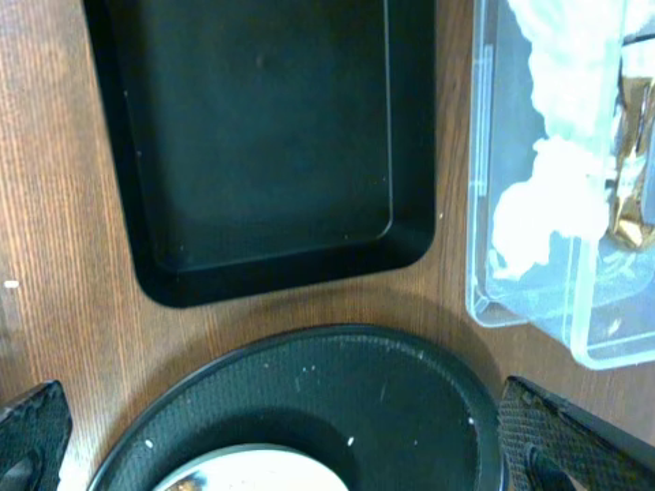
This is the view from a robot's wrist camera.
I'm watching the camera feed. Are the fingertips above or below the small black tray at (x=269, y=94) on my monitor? Below.
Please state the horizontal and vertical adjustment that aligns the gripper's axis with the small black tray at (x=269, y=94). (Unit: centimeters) 1.2cm left and 3.5cm up.
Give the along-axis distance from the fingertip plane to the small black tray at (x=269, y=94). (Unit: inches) 8.8in.
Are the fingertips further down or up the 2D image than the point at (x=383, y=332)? Down.
